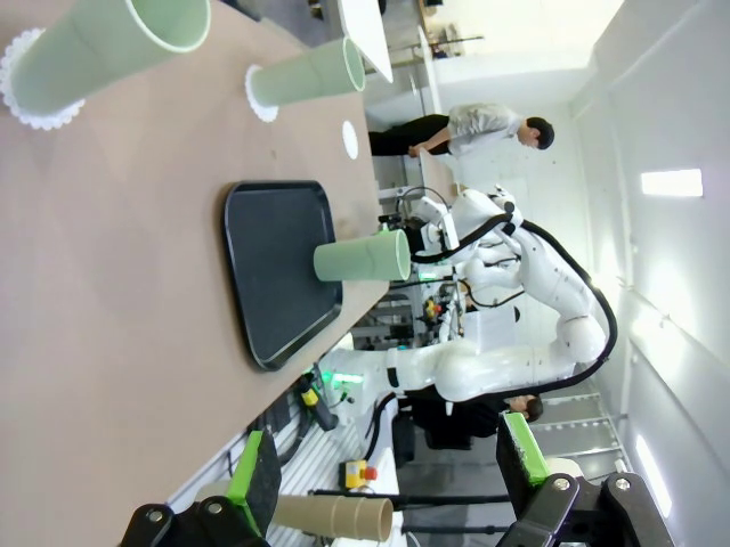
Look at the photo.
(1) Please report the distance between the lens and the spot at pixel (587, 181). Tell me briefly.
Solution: The spot at pixel (587, 181) lies at roughly 450.0 cm from the camera.
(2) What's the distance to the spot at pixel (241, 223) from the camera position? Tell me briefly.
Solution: The distance from the camera to the spot at pixel (241, 223) is 53.9 cm.
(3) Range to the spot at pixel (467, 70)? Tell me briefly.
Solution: The distance from the camera to the spot at pixel (467, 70) is 354.3 cm.
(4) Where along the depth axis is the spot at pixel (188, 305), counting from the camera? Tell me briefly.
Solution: In this image, the depth of the spot at pixel (188, 305) is roughly 43.1 cm.
